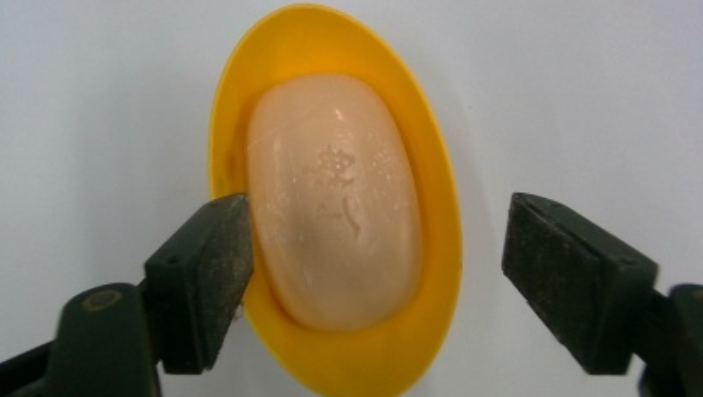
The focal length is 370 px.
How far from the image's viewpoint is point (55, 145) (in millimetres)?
164

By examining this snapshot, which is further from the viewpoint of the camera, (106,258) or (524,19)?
(524,19)

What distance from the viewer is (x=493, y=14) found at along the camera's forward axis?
19.1 centimetres

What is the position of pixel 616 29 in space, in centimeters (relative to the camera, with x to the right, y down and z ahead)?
(14.0, -8.9, 19.5)

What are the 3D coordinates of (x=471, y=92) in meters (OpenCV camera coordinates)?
(0.060, -0.053, 0.184)

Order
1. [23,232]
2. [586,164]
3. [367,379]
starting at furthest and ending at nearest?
[586,164]
[23,232]
[367,379]

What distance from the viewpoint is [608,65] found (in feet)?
0.63

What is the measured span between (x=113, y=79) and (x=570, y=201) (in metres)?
0.23

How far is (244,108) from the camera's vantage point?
0.13 meters

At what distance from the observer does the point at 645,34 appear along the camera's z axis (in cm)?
19.5

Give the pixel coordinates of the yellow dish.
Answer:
[441, 205]

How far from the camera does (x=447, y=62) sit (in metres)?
0.19

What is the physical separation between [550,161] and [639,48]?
3.22 inches

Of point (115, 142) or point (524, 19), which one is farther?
point (524, 19)

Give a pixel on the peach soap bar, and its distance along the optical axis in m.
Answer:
[338, 215], 0.118 m

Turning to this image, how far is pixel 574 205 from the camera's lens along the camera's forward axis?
0.18 meters

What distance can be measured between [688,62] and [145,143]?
0.905 feet

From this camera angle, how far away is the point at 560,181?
18.1 cm

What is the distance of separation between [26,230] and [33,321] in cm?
3.8
